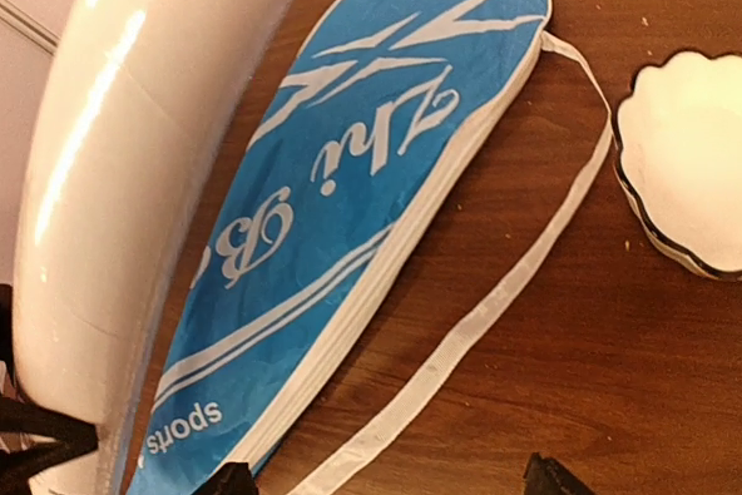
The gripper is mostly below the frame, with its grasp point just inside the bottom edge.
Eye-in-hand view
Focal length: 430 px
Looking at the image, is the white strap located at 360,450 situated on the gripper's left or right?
left
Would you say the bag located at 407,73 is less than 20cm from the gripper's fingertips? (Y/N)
N
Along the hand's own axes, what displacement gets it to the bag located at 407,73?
1.6cm to the right, then 9.5cm up, then 25.9cm forward
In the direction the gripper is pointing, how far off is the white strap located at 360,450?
11.3cm
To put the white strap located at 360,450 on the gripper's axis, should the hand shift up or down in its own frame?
down
